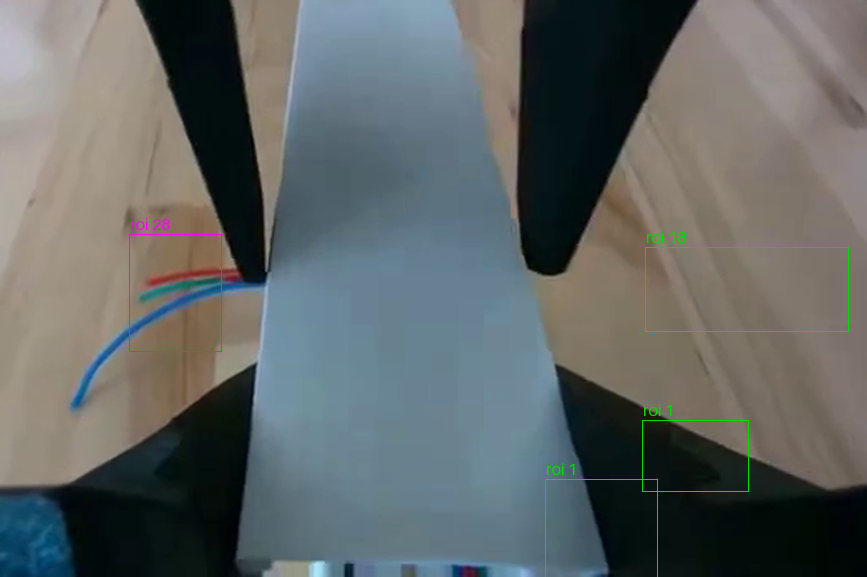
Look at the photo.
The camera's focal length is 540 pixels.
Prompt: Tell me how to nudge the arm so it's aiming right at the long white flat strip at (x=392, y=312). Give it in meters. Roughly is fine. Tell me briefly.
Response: Jog 0.00 m left and 0.02 m up.

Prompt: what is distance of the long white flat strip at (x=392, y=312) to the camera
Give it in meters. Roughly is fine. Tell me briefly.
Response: About 0.10 m from the camera.

